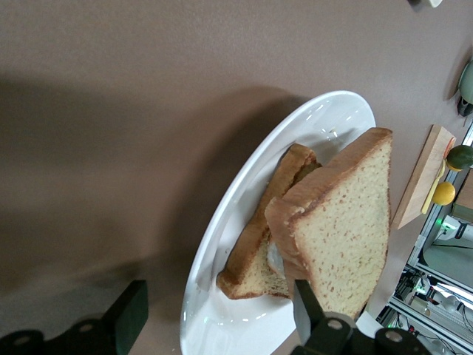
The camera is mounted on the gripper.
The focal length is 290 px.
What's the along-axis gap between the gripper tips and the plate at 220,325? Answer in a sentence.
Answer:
Projected onto the approach axis, the distance from the fingertips to the plate comes to 3.6 centimeters.
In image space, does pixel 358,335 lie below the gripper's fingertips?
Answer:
Yes.
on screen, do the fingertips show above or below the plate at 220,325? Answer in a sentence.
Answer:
The fingertips appear above the plate at 220,325 in the picture.
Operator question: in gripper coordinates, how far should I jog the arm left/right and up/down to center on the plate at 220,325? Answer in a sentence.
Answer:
The in-plane displacement from the gripper axis to the plate at 220,325 amounts to 0.3 centimeters to the left and 4.5 centimeters down.
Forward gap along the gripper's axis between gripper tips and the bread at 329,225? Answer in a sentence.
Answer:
The axial distance from the jaws to the bread at 329,225 is 1.0 centimeters.
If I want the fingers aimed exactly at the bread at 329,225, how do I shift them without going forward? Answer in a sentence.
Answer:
The in-plane displacement between the gripper axis and the bread at 329,225 amounts to 6.4 centimeters to the right and 3.5 centimeters up.
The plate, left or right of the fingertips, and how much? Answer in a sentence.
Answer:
The horizontal offset in the image from the tool tip to the plate is 0.3 centimeters to the left.
